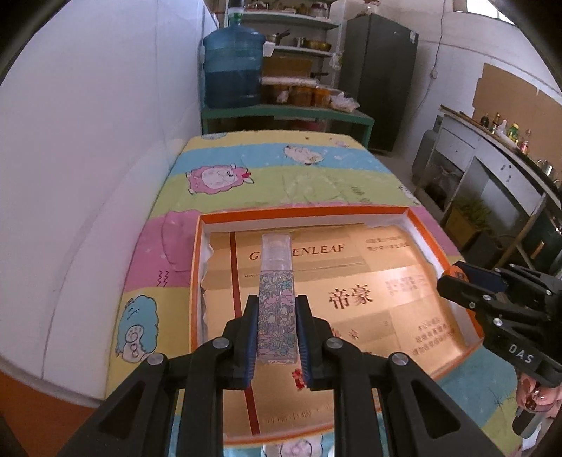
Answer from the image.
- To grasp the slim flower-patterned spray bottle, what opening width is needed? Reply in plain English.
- Something like 0.019 m.
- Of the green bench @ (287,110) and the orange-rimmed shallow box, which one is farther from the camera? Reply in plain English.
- I'd go with the green bench.
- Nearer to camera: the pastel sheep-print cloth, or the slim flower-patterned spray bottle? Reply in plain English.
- The slim flower-patterned spray bottle, I think.
